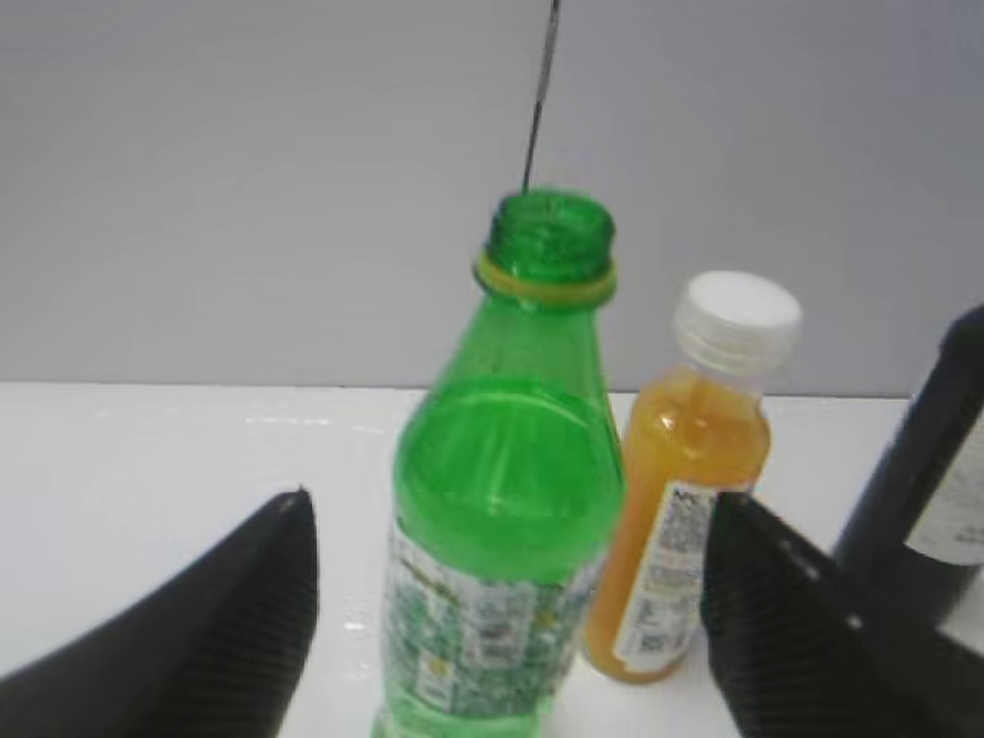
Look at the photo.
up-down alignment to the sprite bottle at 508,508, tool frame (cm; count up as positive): -2.3
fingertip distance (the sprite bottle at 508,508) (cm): 5.3
